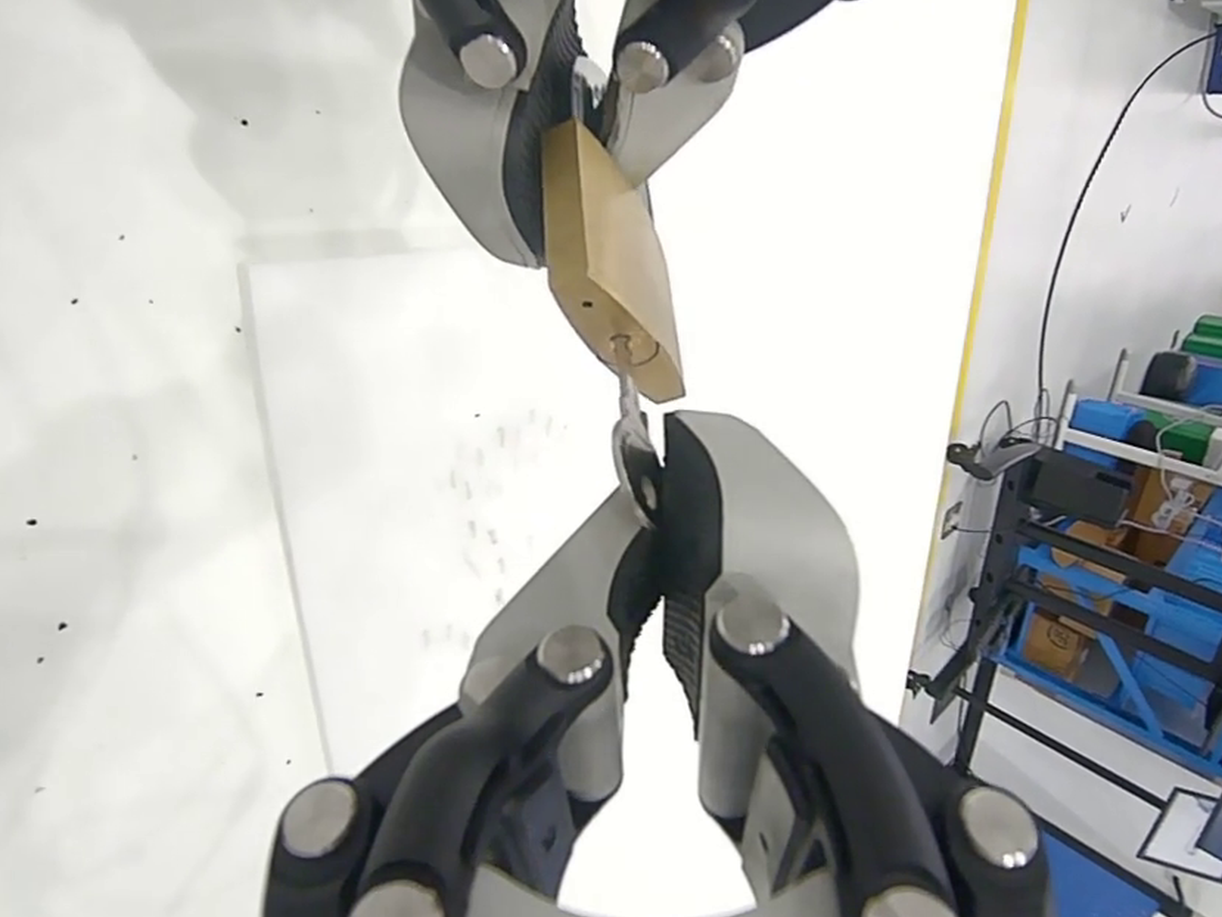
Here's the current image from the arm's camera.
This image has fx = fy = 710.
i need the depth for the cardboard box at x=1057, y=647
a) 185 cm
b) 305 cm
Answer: b)
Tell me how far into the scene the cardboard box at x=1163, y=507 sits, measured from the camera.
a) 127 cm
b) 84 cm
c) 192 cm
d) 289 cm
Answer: d)
